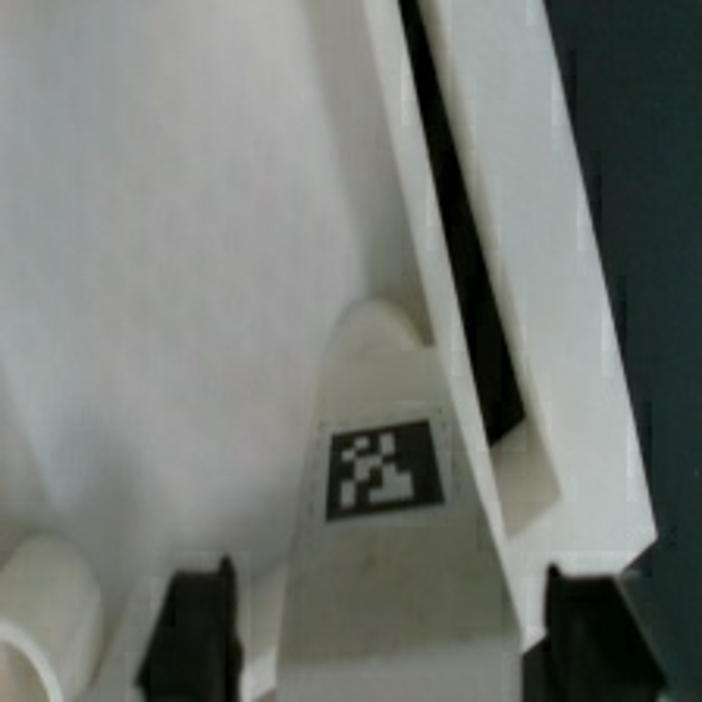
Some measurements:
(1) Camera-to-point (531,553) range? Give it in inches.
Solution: It's 5.1 inches away.
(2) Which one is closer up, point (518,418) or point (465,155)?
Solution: Point (465,155).
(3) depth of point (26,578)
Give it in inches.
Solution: The depth is 5.9 inches.
